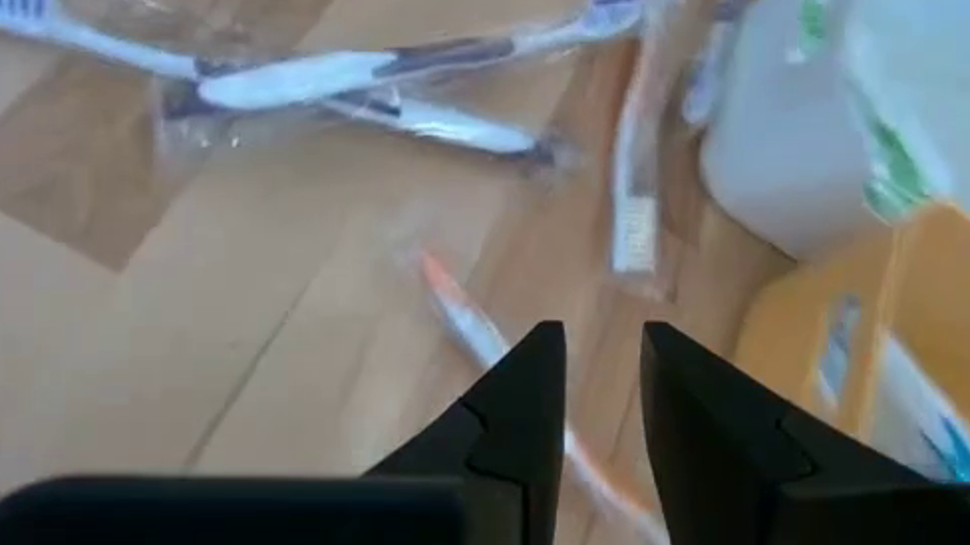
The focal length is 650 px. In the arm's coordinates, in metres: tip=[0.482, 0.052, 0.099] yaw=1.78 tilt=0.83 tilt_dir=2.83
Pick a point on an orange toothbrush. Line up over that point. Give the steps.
Orange toothbrush: pixel (472, 325)
Where the gripper would land: (409, 396)
Error right in the image: about 0.018 m
Error up in the image: about 0.023 m
Image right, in the arm's axes = (cos(yaw), sin(yaw)) = (cos(1.78), sin(1.78)) = (-0.208, 0.978)
Image up, in the arm's axes = (-sin(yaw), cos(yaw)) = (-0.978, -0.208)
Move = error right * image right + error up * image up = 0.018 * (-0.208, 0.978) + 0.023 * (-0.978, -0.208) = (-0.026, 0.013) m
Target = tip + move = (0.482, 0.052) + (-0.026, 0.013) = (0.456, 0.065) m
Length of the move = sqrt((-0.026)^2 + 0.013^2) = 0.029 m
Lined up before the move (within 0.02 m)? 0.029 >= 0.02, so no
